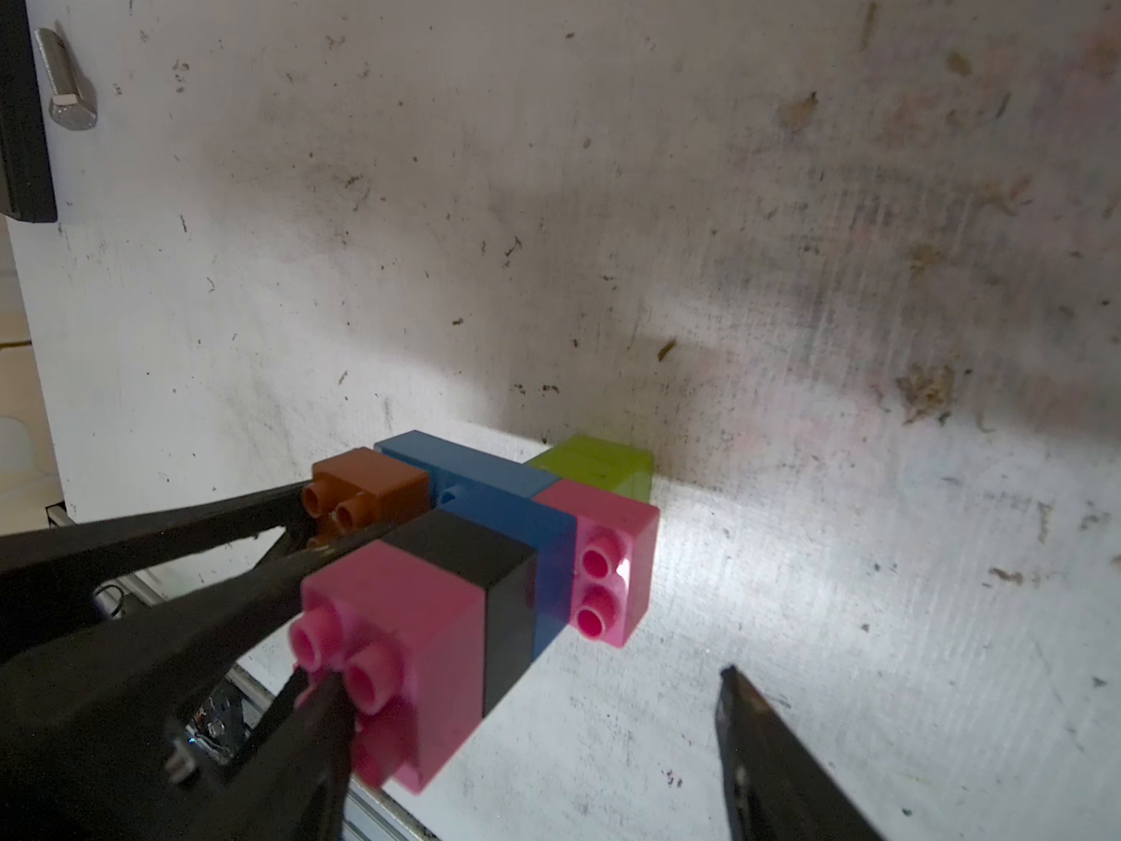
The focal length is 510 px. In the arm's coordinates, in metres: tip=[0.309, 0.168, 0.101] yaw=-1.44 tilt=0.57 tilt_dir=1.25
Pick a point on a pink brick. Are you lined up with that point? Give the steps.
Pink brick: at (404, 649)
Spot straight below the gripper: (625, 590)
Error right in the picture ≈ -0.021 m
Error up in the picture ≈ 0.012 m (measured parallel to the ground, though from here the point appears below the landing spot)
Picture right, in the arm's axes = (cos(yaw), sin(yaw)) = (cos(-1.44), sin(-1.44)) = (0.130, -0.991)
Picture up, in the arm's axes = (-sin(yaw), cos(yaw)) = (0.991, 0.130)
Move = error right · picture right + error up · picture up = -0.021 · (0.130, -0.991) + 0.012 · (0.991, 0.130) = (0.009, 0.022) m
Goal = tip + move = (0.309, 0.168) + (0.009, 0.022) = (0.318, 0.190) m
Length of the move = √(0.009² + 0.022²) = 0.024 m
Lined up (within 0.02 m)? 0.024 ≥ 0.02, so no
